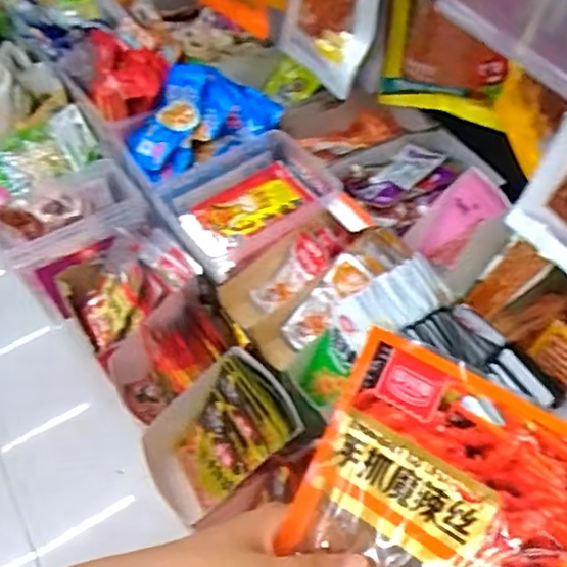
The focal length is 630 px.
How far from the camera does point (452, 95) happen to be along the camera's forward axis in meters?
0.715

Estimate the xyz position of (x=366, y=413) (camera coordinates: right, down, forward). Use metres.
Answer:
(0.048, 0.075, 0.361)

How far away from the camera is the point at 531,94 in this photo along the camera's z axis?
2.037 ft

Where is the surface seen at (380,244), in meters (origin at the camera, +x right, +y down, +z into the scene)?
(0.111, -0.045, 0.713)

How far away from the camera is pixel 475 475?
0.332 meters

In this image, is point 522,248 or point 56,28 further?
point 56,28

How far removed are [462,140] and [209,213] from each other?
390mm

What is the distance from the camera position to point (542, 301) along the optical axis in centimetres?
65.5

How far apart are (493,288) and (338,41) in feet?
1.079

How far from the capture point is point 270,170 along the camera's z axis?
0.832 meters

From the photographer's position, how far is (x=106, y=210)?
32.16 inches

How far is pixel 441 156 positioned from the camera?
842mm

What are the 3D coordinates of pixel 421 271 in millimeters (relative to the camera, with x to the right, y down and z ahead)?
(143, -13, 643)

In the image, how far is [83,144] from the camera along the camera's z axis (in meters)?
0.965

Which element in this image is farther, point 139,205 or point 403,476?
point 139,205

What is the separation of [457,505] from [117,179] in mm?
726

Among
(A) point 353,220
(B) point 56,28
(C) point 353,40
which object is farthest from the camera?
(B) point 56,28

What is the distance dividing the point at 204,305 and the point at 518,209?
37.2 cm

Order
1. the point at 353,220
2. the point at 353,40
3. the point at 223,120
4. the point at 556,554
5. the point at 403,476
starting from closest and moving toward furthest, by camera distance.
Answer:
the point at 556,554, the point at 403,476, the point at 353,40, the point at 353,220, the point at 223,120

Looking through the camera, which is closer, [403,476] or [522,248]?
[403,476]

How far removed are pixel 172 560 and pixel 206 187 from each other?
1.780 feet

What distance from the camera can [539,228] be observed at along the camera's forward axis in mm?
547

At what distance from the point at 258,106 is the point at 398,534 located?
0.657 metres
